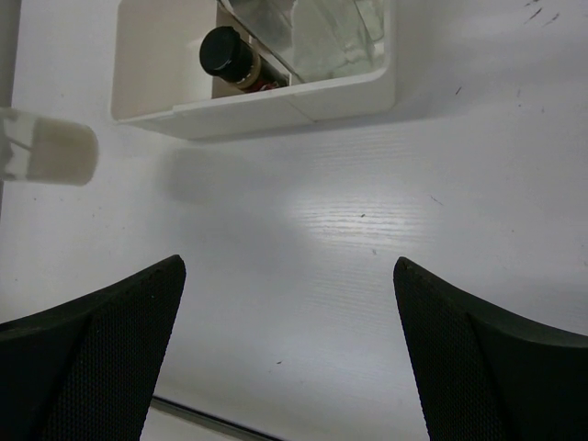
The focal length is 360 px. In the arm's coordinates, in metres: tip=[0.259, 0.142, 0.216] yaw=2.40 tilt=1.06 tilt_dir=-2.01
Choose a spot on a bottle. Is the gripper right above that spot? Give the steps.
Bottle: pixel (227, 57)
Where the gripper would land: (401, 261)
Offset right in the picture ~ -0.106 m
Offset up in the picture ~ 0.162 m
Picture right, in the arm's axes = (cos(yaw), sin(yaw)) = (cos(2.40), sin(2.40)) = (-0.737, 0.675)
Picture up, in the arm's axes = (-sin(yaw), cos(yaw)) = (-0.675, -0.737)
Move = offset right * picture right + offset up * picture up = -0.106 * (-0.737, 0.675) + 0.162 * (-0.675, -0.737) = (-0.031, -0.191) m
Goal = tip + move = (0.259, 0.142) + (-0.031, -0.191) = (0.228, -0.049) m
Length of the move = sqrt((-0.031)**2 + (-0.191)**2) = 0.193 m
Lined up (within 0.02 m)? 0.193 >= 0.02, so no
